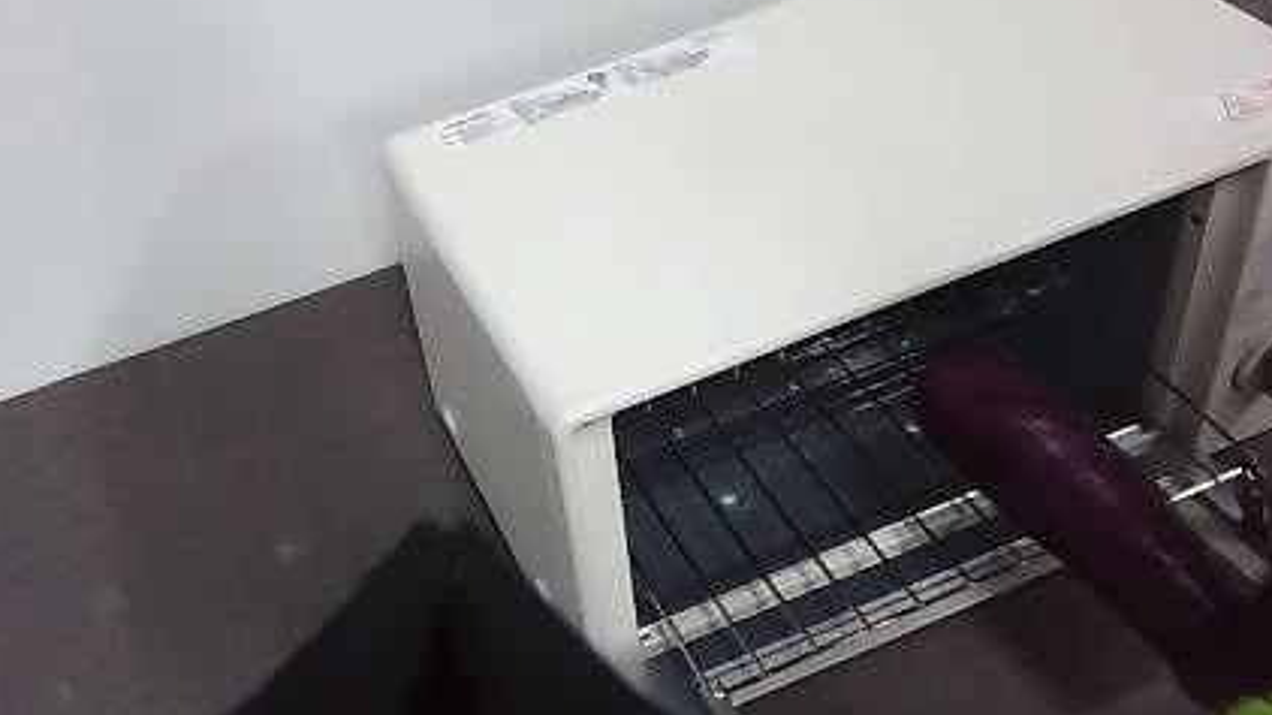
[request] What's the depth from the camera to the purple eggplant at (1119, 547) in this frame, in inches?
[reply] 18.7 inches
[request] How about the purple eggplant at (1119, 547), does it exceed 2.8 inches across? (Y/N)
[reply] N
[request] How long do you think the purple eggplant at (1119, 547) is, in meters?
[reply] 0.139 meters
